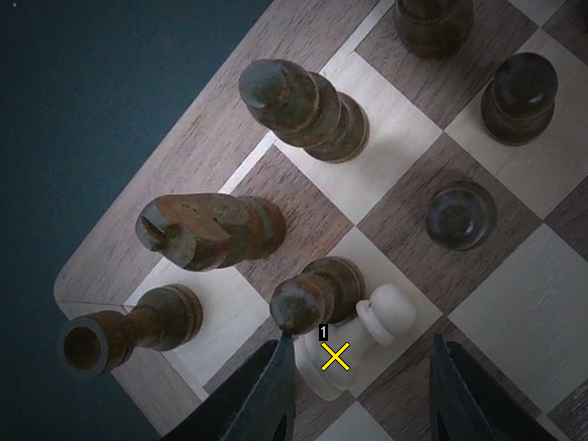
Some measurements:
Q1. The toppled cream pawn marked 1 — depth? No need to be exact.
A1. About 10 centimetres.

